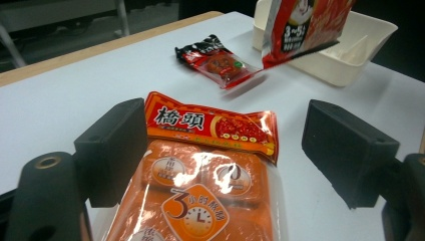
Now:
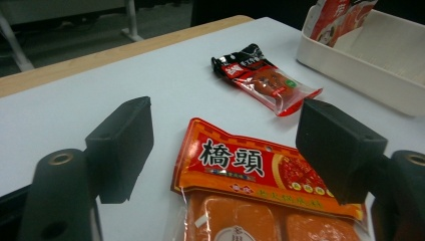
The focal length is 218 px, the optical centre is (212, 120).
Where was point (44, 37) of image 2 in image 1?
[41, 43]
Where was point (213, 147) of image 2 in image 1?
[166, 112]
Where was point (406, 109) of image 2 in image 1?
[335, 81]
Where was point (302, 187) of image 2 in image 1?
[230, 136]
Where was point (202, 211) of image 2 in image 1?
[149, 148]
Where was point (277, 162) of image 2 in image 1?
[215, 121]
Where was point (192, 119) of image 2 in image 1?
[151, 93]
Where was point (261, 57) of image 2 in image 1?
[219, 46]
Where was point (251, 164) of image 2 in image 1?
[194, 122]
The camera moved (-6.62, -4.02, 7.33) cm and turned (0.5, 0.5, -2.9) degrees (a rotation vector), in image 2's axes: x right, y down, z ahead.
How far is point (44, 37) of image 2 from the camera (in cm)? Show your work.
Same point in image 1: (41, 43)
Lens distortion: small
With the camera's turn undone = (41, 43) rotated by (-0.5, -0.5, 2.9) degrees = (43, 36)
Shift in x = 43 - 44 = -1 px, too small to triangulate
Estimated depth ~ 156.3 cm
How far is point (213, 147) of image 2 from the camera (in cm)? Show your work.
Same point in image 1: (166, 112)
Lens distortion: small
With the camera's turn undone = (166, 112) rotated by (-0.5, -0.5, 2.9) degrees = (164, 112)
Shift in x = 164 - 213 = -49 px
Pixels from centre = 164 - 212 = -48 px
Depth = (focal length * move right - pixels from centre * move ahead) / shift = (218 * (-6.62) - (-48) * 7.33) / (-49) = (-1443.16 - (-351.84)) / (-49) = -1091.32 / (-49) = 22.3 cm
